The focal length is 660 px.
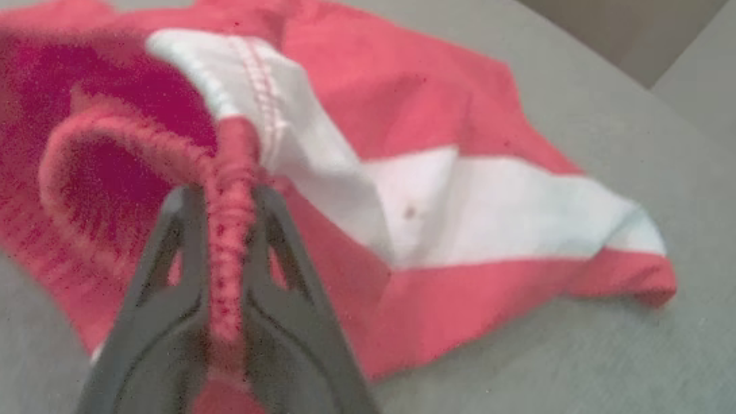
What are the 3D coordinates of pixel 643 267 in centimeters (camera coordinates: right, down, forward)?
(10.4, 2.3, 28.6)

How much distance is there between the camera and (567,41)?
0.575 metres

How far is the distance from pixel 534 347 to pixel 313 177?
14.8cm

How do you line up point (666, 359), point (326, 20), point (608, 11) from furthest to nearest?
point (608, 11) > point (666, 359) > point (326, 20)

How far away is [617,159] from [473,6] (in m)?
0.187

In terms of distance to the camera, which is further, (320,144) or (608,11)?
(608,11)

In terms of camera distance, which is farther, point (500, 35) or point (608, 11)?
point (608, 11)

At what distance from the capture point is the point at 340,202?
0.464 feet

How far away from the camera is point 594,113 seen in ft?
1.494

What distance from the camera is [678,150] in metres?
0.483

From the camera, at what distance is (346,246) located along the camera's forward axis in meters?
0.147

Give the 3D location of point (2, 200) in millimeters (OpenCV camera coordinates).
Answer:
(-99, -1, 165)

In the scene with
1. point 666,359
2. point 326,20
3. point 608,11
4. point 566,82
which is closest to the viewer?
point 326,20

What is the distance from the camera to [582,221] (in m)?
0.258

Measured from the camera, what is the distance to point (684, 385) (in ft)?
0.945

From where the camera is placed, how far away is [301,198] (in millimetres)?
132

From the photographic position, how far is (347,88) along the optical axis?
198 mm

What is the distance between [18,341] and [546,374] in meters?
0.173

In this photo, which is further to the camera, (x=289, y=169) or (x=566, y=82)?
(x=566, y=82)

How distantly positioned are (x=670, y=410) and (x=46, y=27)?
0.251 metres

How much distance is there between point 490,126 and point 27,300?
16.8 cm

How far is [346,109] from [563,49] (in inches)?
15.63

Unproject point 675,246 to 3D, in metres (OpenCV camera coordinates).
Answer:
(0.151, 0.018, 0.371)
